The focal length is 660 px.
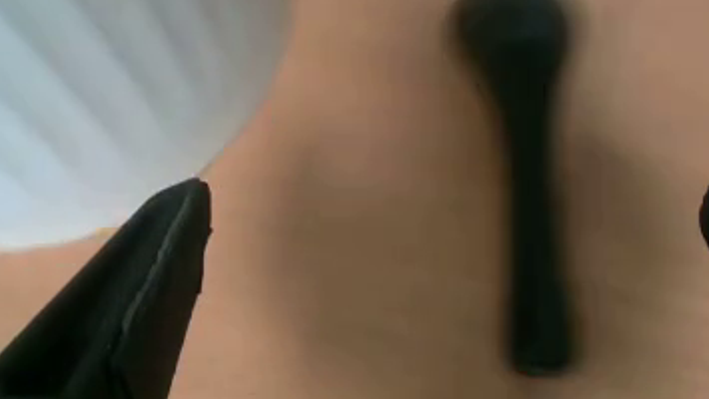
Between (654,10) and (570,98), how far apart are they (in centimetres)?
6.0

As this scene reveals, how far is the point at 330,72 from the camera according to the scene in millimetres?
257

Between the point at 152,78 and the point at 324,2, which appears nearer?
the point at 152,78

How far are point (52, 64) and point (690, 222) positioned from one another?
198 mm

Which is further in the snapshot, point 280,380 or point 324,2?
point 324,2

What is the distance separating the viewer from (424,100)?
249 millimetres

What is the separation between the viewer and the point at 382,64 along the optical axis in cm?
25.7

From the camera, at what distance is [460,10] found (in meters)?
0.26

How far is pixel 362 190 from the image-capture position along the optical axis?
233 millimetres

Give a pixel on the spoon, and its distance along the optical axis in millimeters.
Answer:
[526, 160], 218 millimeters

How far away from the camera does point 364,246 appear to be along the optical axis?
22.4 cm

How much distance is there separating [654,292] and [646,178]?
0.141 ft

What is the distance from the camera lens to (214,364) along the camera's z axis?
0.21 m

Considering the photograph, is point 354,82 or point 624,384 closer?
point 624,384

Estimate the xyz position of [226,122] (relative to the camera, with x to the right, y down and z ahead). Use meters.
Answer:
(-0.043, -0.026, 0.227)

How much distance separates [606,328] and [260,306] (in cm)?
11.2

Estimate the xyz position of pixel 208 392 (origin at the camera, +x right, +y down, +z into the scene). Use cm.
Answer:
(-4.5, 6.0, 20.7)

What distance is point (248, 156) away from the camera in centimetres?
24.4
